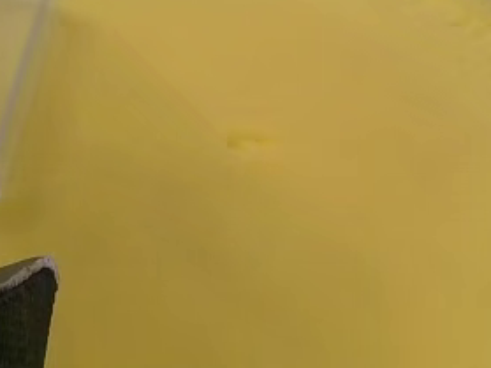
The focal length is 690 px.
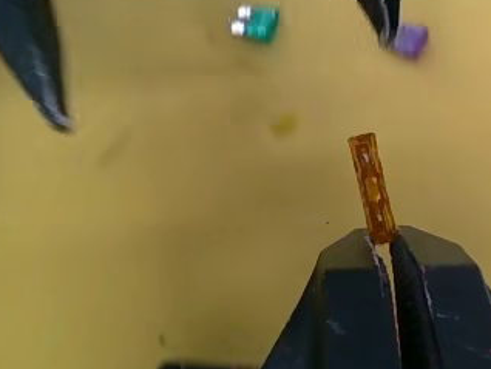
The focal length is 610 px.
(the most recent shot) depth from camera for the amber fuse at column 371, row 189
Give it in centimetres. 10.2 cm
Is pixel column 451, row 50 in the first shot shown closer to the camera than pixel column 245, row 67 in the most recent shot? Nope
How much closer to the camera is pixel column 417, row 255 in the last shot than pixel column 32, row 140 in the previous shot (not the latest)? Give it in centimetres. 11.4 cm
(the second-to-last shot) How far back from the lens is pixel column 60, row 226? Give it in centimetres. 17.8 cm
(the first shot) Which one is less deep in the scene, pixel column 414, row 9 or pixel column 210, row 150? Pixel column 210, row 150
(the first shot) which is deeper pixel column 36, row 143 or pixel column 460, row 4 Pixel column 460, row 4
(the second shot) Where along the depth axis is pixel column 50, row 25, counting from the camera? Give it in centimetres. 14.3 cm
